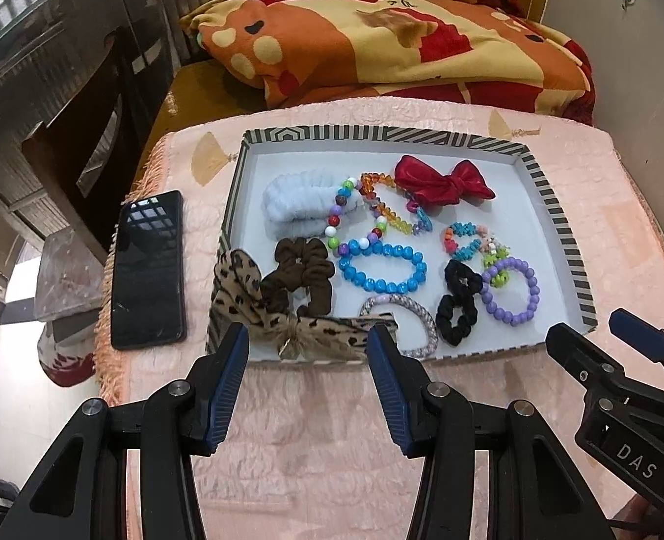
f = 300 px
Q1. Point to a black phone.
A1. (x=148, y=268)

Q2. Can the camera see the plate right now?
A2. no

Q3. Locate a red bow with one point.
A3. (x=445, y=182)

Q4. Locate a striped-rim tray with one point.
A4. (x=556, y=214)

